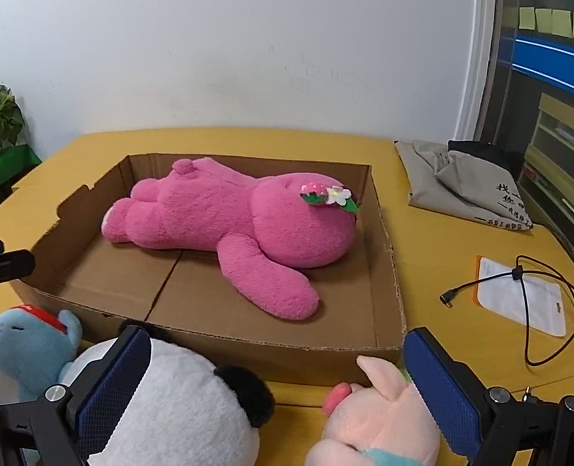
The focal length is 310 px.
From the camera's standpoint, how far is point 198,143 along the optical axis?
2.552 feet

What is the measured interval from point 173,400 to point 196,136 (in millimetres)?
802

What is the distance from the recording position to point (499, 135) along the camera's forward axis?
77.0 centimetres

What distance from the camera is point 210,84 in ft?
2.68

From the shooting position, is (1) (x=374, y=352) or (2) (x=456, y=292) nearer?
(1) (x=374, y=352)

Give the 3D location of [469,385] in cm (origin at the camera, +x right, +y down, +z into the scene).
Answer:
(5.3, 4.3, 6.8)

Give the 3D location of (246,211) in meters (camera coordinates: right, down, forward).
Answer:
(-0.048, -0.026, 0.361)

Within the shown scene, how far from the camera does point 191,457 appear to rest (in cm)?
13.4

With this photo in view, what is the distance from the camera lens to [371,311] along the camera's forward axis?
13.86 inches

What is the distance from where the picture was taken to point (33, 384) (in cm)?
17.9

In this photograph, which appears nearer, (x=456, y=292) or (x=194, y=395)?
(x=194, y=395)

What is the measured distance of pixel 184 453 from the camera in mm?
133

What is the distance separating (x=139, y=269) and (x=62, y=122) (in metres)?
0.94

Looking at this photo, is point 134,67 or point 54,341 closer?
point 54,341

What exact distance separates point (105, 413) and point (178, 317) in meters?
0.28

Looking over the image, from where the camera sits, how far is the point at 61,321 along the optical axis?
237 mm

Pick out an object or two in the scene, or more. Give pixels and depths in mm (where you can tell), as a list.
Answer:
- grey cloth bag (464, 184): 570 mm
- big pink plush bear (246, 219): 359 mm
- black cable (554, 319)
- shallow cardboard box (281, 346): 228 mm
- white pouch (516, 294): 370 mm
- red headband (47, 317): 228 mm

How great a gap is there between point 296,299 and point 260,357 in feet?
0.30
